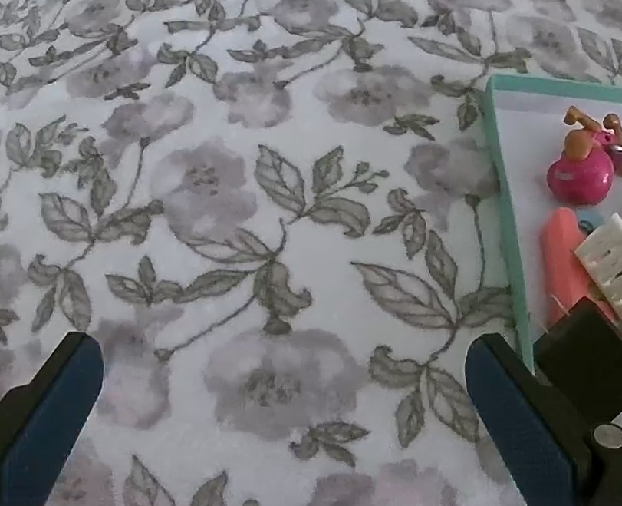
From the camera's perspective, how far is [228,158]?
29.5cm

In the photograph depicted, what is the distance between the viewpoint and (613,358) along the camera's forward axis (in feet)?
0.583

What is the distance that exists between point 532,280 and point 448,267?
1.97 inches

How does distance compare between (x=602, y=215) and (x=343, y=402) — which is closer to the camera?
(x=343, y=402)

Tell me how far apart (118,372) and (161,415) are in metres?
0.035

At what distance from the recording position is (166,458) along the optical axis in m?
0.213

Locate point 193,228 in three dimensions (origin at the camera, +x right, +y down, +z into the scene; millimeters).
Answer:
(-69, -14, 273)

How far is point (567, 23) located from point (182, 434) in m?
0.439

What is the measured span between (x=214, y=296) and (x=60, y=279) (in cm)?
10.1

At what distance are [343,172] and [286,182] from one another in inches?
1.41

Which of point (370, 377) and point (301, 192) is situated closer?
point (370, 377)

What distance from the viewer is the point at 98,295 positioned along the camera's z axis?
0.837 feet

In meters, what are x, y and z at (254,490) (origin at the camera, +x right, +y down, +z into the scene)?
(-0.025, 0.115, 0.206)

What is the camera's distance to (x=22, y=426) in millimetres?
70

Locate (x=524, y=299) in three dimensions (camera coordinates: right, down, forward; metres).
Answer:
(0.103, 0.024, 0.211)

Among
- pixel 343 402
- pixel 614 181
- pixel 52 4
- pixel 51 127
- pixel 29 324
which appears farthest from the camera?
pixel 52 4

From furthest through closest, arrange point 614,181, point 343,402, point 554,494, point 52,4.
1. point 52,4
2. point 614,181
3. point 343,402
4. point 554,494

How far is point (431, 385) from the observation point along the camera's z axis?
0.226 meters

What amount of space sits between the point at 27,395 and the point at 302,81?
0.292 m

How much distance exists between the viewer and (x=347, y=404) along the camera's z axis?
224 mm

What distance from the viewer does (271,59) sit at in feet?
1.101

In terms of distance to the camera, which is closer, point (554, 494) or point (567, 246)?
point (554, 494)

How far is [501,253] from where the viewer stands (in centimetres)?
25.6
